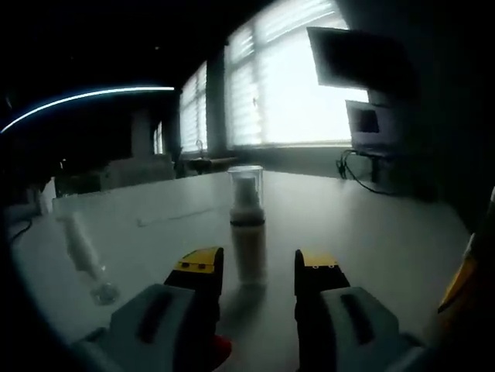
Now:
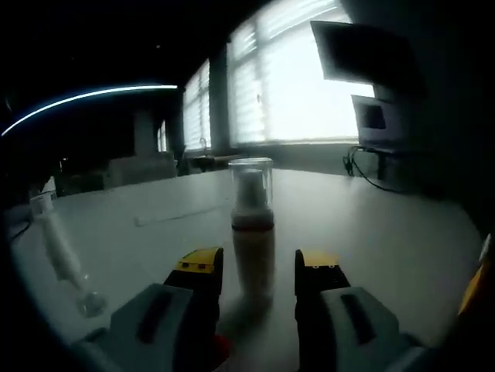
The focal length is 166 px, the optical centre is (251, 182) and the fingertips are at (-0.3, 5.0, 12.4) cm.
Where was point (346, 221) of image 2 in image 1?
[340, 222]
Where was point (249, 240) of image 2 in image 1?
[246, 239]
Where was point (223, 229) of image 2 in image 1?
[222, 229]
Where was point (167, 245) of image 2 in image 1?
[168, 244]
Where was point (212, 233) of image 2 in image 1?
[210, 233]
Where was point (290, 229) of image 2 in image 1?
[286, 230]
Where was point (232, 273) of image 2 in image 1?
[230, 270]
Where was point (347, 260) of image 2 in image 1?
[342, 260]
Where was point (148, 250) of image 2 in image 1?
[150, 249]
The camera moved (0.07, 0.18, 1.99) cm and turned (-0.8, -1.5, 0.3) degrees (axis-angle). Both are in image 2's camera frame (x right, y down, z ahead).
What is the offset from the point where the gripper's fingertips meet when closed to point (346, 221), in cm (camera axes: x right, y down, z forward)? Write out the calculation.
Match in image 1: (340, 222)
Lens distortion: too large to triangulate
Depth by eye ~ 27.3 cm
Right of the camera ~ 18.2 cm
Down from the camera ~ 7.5 cm
Offset = (right, down, depth) - fingertips = (18.2, 7.5, 27.3) - (-0.3, 5.0, 12.4) = (18.5, 2.5, 14.9) cm
Would closing now pinch that exact spot? no
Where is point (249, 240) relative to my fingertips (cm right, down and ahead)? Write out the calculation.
Match in image 1: (246, 239)
Lens distortion: small
Without the rotation = (246, 239) rotated by (0.8, 1.5, -0.3) degrees = (251, 236)
Parallax in y = 236 - 240 = -4 px, too small to triangulate
Depth by eye ~ 11.0 cm
Right of the camera ~ -0.2 cm
Down from the camera ~ 4.1 cm
Offset = (right, down, depth) - fingertips = (-0.2, 4.1, 11.0) - (-0.3, 5.0, 12.4) = (0.1, -0.9, -1.4) cm
Would closing now pinch that exact spot? yes
